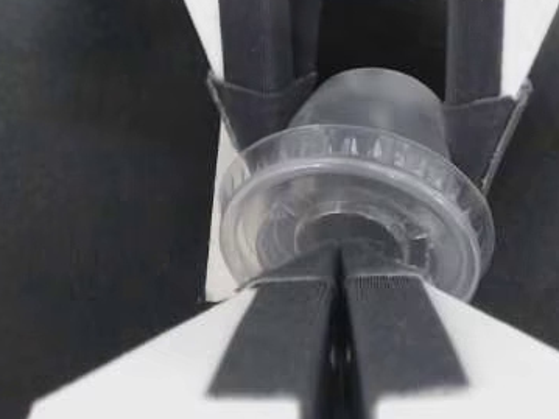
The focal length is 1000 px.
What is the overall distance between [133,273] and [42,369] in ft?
0.075

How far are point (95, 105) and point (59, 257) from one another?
0.031 m

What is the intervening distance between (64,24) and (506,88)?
3.86 inches

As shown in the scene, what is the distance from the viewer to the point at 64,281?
0.182 m

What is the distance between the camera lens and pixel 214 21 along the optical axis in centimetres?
14.9

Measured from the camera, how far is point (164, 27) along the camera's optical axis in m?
0.202

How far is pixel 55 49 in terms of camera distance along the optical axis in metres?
0.199

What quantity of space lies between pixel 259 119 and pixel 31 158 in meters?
0.055

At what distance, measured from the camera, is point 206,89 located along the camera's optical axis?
7.75 inches

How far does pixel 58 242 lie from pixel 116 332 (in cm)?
2.0

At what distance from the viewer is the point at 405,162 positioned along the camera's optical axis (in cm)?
13.5

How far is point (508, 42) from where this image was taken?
5.39 inches

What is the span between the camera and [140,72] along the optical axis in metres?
0.198

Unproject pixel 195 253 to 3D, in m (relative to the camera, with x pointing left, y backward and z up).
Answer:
(0.015, -0.184, -0.008)

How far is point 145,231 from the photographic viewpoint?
0.186m

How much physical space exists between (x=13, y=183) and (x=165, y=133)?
0.030 metres

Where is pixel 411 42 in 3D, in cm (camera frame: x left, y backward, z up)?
(-2.7, -20.2, 3.4)

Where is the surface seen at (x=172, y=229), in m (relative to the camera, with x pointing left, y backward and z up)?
(0.020, -0.186, -0.004)
